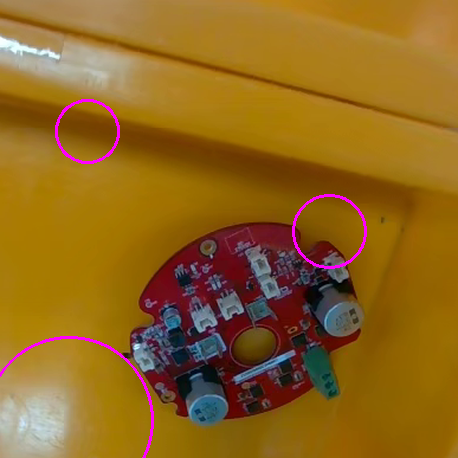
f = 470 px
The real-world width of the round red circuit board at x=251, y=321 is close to 8.8 cm.
